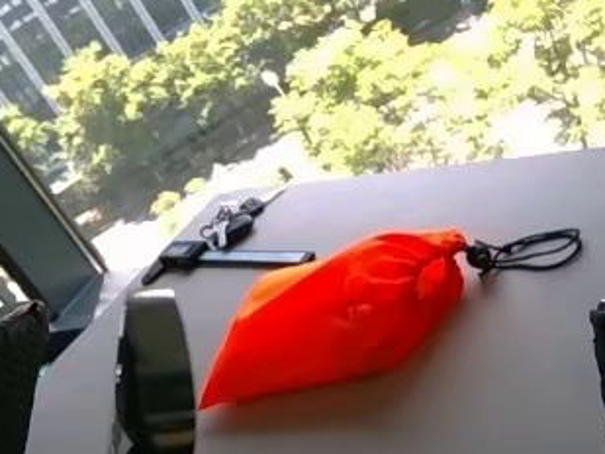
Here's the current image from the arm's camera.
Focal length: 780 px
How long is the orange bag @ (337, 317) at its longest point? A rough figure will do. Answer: The object referred to as the orange bag @ (337, 317) is roughly 18 centimeters long.
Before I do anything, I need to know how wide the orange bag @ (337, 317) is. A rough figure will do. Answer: The breadth of the orange bag @ (337, 317) is about 8 centimeters.
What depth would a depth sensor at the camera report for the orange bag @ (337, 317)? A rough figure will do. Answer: The z-distance from the camera to the orange bag @ (337, 317) is 50 centimeters.
